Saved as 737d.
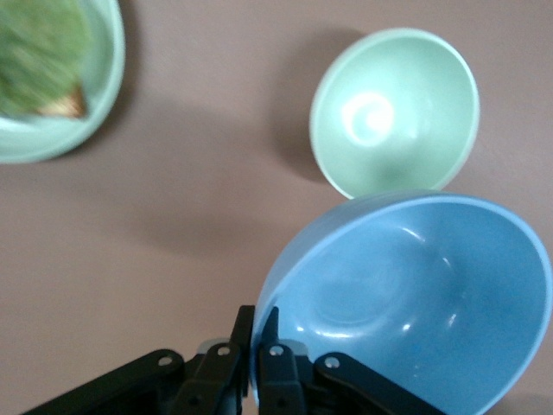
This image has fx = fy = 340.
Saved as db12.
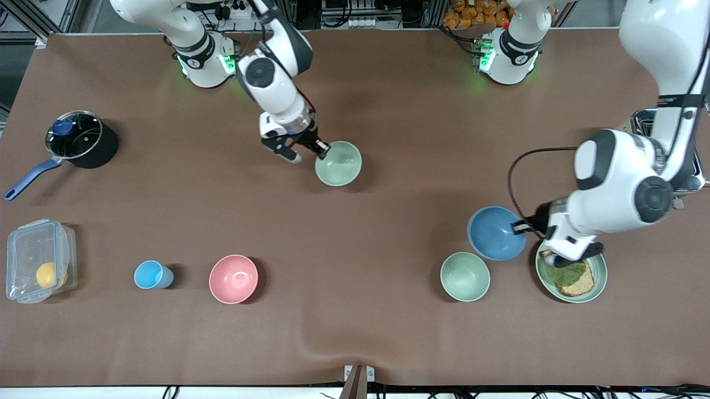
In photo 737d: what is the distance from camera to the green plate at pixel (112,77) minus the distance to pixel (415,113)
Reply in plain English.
Looks like -4.3 cm.

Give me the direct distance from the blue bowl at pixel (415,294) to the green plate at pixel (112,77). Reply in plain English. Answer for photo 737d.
~26.3 cm

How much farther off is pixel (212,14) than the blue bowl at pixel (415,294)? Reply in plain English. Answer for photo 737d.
About 8.2 cm further away.

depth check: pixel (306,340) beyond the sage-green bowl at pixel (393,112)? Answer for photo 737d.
Nope

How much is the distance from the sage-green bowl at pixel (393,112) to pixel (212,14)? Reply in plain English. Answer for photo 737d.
I'd say 17.5 cm.

